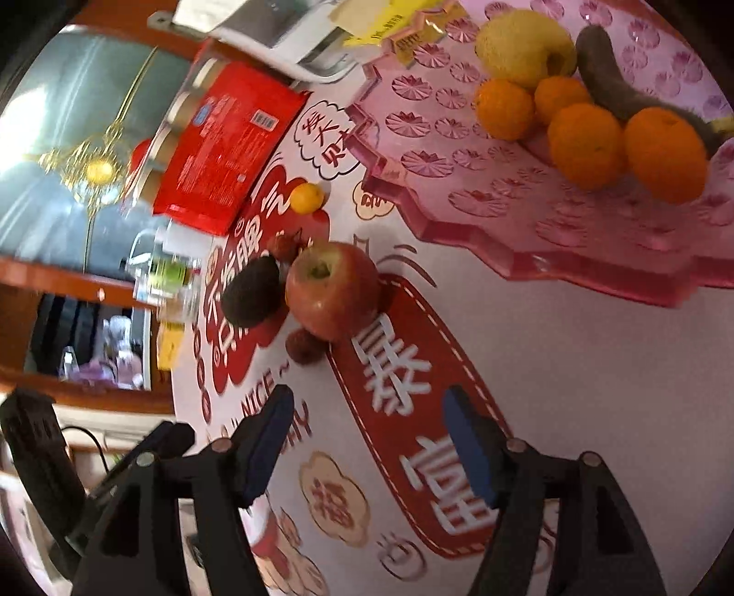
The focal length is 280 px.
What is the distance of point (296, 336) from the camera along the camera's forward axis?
0.218 m

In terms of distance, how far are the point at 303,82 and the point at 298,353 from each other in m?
0.518

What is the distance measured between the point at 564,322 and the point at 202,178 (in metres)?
0.474

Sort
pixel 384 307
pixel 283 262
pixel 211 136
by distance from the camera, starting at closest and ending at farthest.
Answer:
pixel 384 307, pixel 283 262, pixel 211 136

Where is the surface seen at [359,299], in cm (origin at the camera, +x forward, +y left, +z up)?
(16.7, 0.5, 1.0)

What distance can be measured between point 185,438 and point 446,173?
0.213 metres

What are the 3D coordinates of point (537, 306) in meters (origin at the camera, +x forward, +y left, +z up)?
(0.130, -0.090, 0.005)

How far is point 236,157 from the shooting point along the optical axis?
352 millimetres

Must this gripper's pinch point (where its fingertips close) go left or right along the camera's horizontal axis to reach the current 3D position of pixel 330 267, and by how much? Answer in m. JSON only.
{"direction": "left", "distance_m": 0.023}

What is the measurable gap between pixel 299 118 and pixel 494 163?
366 mm

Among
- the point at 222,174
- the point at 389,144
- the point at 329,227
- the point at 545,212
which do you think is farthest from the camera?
the point at 222,174

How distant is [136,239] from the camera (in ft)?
1.362

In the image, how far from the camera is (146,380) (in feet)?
3.647

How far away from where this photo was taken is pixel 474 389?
0.147 metres

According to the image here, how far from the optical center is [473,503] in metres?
0.131

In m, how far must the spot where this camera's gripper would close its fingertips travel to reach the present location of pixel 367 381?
0.069

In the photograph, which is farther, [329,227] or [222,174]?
[222,174]

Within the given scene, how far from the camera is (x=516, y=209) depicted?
105 mm

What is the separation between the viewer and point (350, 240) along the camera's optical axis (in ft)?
0.755

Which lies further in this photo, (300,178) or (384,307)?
(300,178)

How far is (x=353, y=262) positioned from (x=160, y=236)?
511mm

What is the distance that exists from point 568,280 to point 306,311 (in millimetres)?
144

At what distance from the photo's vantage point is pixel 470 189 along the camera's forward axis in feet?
0.395

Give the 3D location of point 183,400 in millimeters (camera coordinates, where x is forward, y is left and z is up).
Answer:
(537, 435, -201)

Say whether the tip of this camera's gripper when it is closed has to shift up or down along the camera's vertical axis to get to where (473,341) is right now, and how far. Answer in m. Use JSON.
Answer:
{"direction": "up", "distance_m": 0.022}

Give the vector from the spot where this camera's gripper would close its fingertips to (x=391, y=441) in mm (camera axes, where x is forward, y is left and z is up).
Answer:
(47, -15, -48)

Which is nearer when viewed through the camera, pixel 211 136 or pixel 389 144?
pixel 389 144
